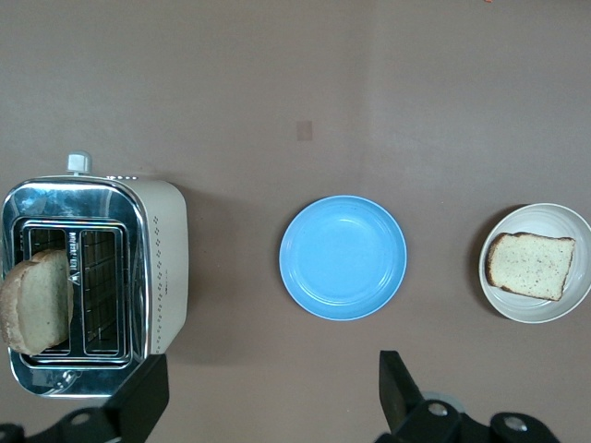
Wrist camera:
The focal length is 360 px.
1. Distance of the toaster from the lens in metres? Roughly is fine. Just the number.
0.39
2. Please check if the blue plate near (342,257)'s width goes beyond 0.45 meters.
No
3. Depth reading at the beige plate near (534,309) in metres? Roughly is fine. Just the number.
0.59
